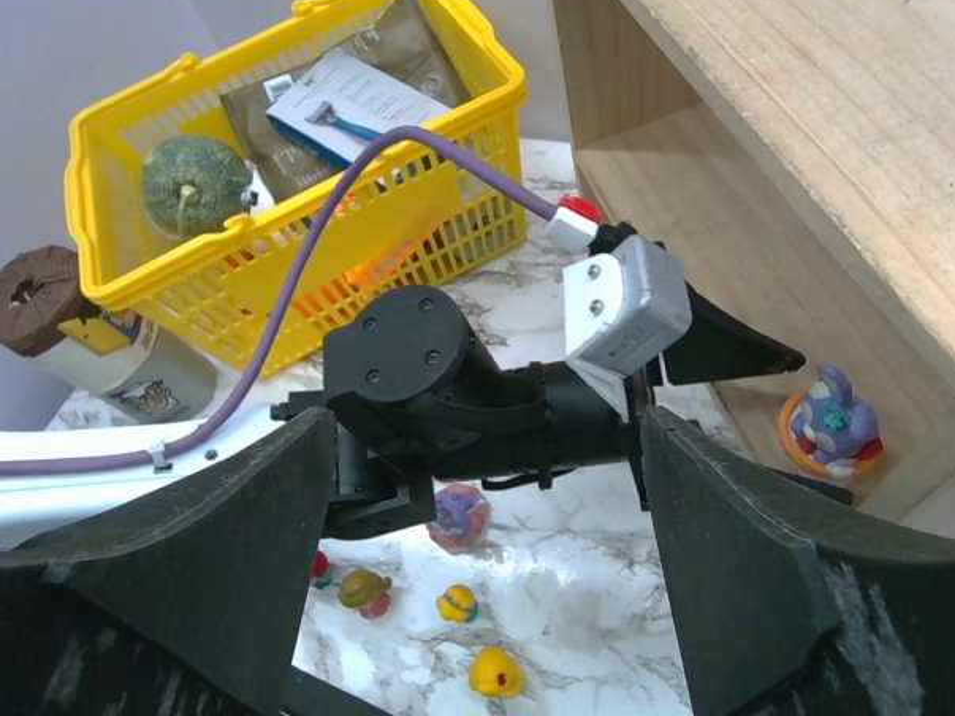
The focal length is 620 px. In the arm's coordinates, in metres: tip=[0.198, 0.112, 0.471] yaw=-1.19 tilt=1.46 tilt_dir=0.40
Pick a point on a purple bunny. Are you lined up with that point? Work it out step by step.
Purple bunny: pixel (835, 426)
Where the gripper would land if it went straight down: (612, 658)
Gap right in the picture ≈ 0.135 m
Gap up in the picture ≈ 0.066 m
Picture right, in the arm's axes = (cos(yaw), sin(yaw)) = (cos(-1.19), sin(-1.19)) = (0.372, -0.928)
Picture up, in the arm's axes = (-sin(yaw), cos(yaw)) = (0.928, 0.372)
Move = gap right * picture right + gap up * picture up = 0.135 * (0.372, -0.928) + 0.066 * (0.928, 0.372) = (0.111, -0.101) m
Target = tip + move = (0.198, 0.112) + (0.111, -0.101) = (0.309, 0.011) m
Distance to move = sqrt(0.111^2 + (-0.101)^2) = 0.150 m
Lined up (within 0.02 m)? 0.150 >= 0.02, so no
